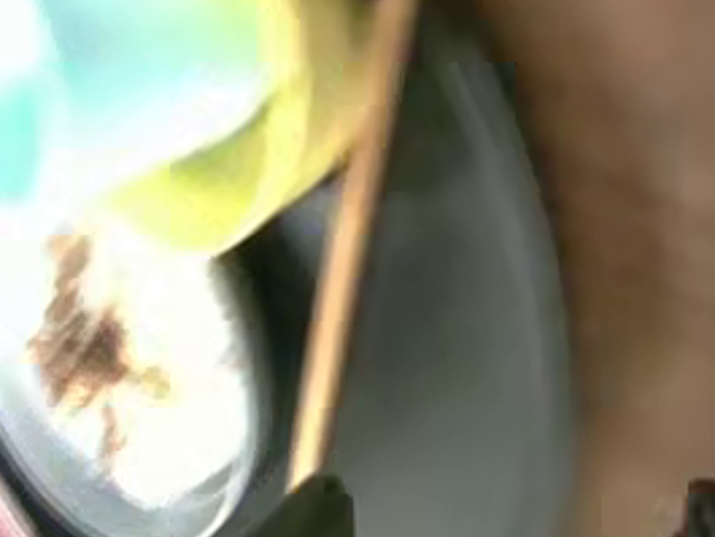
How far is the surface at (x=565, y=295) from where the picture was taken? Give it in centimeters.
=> 25.5 centimeters
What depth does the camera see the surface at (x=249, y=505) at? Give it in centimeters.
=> 37.3 centimeters
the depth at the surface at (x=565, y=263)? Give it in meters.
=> 0.252 meters
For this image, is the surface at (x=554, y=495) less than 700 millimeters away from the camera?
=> Yes
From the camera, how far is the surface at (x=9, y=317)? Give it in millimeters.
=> 430 millimeters
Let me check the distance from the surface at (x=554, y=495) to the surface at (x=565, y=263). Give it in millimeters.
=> 75 millimeters
